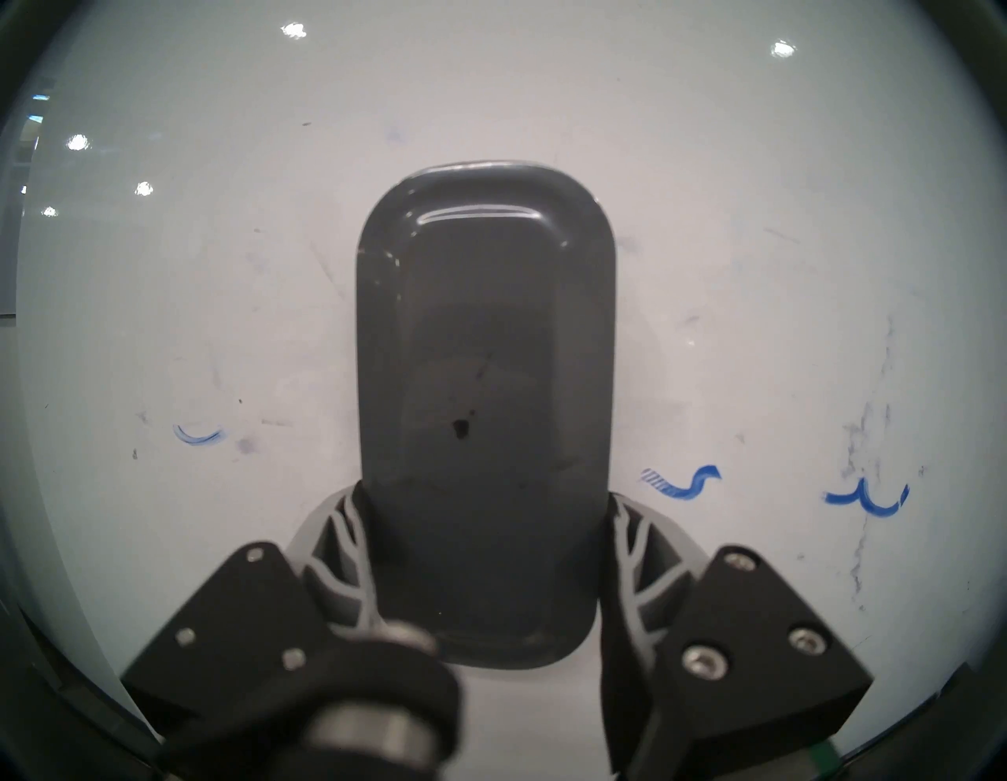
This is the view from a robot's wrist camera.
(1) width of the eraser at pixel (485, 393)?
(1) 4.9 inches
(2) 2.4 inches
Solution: 2
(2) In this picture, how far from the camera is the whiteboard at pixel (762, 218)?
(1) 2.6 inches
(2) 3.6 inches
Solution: 2
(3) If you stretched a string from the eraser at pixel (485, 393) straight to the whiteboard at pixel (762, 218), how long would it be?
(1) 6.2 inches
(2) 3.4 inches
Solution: 2
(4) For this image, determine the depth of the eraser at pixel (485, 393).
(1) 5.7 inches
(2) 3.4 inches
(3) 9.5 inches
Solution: 2
